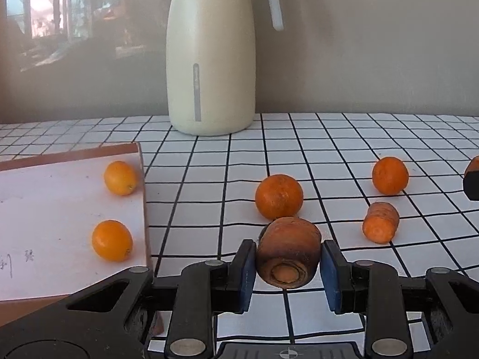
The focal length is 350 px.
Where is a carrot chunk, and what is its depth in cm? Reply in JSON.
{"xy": [288, 253], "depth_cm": 13.6}
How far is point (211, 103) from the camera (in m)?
0.456
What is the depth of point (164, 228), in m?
0.286
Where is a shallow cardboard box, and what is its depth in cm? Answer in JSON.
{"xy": [37, 211], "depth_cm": 27.8}
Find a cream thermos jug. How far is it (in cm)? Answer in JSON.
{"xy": [211, 41], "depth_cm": 42.8}
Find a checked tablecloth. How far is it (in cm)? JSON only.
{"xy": [427, 142], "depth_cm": 49.2}
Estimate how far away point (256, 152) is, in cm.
43.7
